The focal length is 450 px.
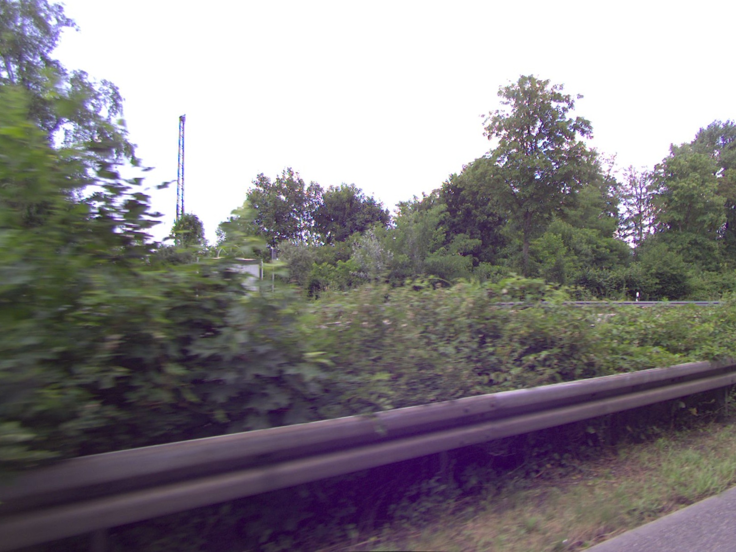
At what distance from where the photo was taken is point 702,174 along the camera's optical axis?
2503 inches

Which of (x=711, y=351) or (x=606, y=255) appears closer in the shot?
(x=711, y=351)

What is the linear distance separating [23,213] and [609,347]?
14.8 feet

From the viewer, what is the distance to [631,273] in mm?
30631

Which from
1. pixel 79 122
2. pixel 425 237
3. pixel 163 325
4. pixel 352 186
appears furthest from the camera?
pixel 352 186

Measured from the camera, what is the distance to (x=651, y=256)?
1233 inches

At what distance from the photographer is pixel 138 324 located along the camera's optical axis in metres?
2.11

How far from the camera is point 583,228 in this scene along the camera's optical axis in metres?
48.2

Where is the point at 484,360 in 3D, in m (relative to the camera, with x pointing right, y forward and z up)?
(0.87, 3.34, -0.61)

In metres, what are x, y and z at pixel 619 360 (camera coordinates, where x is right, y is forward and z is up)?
(2.25, 3.89, -0.72)

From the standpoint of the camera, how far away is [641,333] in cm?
507

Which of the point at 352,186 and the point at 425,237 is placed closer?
the point at 425,237

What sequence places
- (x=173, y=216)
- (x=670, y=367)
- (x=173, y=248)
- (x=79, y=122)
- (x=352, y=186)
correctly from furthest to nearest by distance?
(x=173, y=216) > (x=352, y=186) > (x=670, y=367) > (x=173, y=248) > (x=79, y=122)

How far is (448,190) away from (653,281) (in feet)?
57.8

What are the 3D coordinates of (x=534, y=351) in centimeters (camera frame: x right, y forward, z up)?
(131, 346, -57)

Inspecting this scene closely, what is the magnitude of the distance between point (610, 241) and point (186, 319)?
56151 millimetres

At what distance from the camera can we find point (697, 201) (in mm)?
61243

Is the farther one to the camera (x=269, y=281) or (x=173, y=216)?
(x=173, y=216)

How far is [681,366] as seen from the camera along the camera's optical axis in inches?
167

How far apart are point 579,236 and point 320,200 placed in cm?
2724

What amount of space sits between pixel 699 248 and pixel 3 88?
78.7m

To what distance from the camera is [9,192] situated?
2487 millimetres

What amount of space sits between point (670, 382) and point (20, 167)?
16.9 ft
